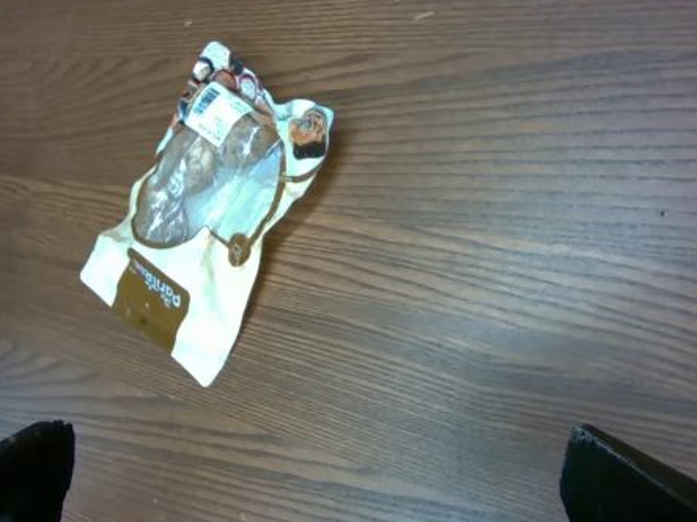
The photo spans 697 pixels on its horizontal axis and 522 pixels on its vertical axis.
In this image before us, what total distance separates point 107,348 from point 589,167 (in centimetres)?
39.3

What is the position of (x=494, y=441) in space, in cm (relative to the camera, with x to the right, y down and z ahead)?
(8.8, 11.0, 31.5)

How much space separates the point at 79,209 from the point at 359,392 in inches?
12.30

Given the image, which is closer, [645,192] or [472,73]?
[645,192]

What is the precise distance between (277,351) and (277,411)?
0.141ft

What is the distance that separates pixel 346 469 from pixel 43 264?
34.5 centimetres

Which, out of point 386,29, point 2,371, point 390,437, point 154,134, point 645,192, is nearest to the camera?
point 645,192

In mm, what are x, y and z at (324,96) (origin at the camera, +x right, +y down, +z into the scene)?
(-18, -122, 380)

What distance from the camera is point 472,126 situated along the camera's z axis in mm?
340

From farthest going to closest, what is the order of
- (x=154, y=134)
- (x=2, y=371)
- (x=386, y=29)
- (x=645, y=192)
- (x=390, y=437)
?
(x=2, y=371) → (x=154, y=134) → (x=386, y=29) → (x=390, y=437) → (x=645, y=192)

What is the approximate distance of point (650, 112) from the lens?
305 mm

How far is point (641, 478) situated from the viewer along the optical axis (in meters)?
0.07

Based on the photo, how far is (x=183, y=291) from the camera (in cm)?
38.2

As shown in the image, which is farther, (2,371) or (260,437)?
(2,371)

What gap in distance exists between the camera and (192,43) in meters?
0.43

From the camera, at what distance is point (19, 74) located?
51.1cm

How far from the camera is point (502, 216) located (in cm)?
32.7

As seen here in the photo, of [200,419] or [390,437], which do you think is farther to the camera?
[200,419]

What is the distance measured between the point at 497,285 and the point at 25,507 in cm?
28.6

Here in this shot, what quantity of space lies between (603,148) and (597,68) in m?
0.05

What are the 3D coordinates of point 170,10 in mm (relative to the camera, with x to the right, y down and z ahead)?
(-159, -224, 444)

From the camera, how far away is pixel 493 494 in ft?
1.02

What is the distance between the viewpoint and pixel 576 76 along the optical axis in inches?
12.64
